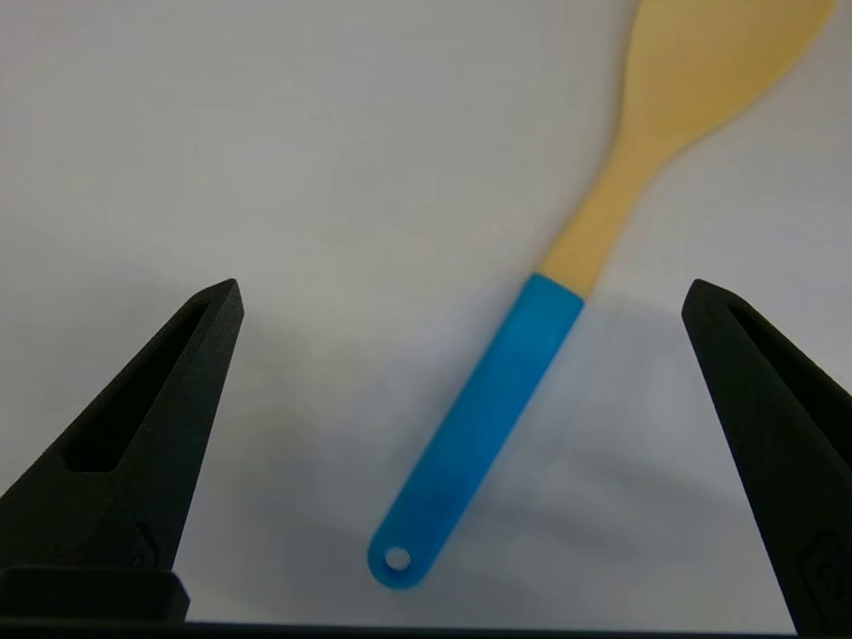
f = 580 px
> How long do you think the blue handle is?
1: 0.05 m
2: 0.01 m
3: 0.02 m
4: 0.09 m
4: 0.09 m
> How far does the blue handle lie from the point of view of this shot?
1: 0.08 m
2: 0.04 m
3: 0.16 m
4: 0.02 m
3: 0.16 m
